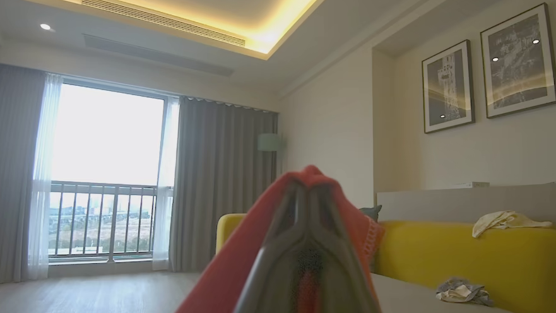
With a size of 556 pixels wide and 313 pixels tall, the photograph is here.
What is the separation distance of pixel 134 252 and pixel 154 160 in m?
0.975

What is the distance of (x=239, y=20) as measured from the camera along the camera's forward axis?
2850 mm

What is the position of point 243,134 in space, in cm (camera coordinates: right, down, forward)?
(-41.4, -27.5, 387.1)

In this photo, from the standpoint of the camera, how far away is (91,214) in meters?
3.260

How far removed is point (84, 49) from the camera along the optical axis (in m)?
3.176

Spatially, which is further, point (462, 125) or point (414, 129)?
point (414, 129)

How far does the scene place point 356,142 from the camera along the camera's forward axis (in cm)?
257.2

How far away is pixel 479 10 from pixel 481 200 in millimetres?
1305

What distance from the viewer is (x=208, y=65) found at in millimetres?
3423

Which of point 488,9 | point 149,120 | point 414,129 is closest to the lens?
point 488,9

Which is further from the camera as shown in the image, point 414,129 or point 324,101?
point 324,101

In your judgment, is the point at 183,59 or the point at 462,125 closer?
the point at 462,125

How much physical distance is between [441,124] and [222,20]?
6.896 ft

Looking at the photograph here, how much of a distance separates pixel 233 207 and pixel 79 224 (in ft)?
4.889

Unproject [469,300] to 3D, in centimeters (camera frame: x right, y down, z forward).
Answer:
(74.4, 56.4, 111.4)

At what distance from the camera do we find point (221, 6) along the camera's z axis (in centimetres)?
268.0

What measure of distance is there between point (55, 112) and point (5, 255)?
132.4 cm

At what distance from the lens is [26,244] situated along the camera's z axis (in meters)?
2.900

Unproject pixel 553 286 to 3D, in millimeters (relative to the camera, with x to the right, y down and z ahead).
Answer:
(1041, 500, 1030)

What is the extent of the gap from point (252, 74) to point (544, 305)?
3192 millimetres

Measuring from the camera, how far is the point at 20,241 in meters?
2.852

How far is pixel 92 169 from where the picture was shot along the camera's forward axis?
10.807ft

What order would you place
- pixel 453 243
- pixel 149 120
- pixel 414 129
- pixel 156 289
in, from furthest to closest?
pixel 149 120
pixel 156 289
pixel 414 129
pixel 453 243
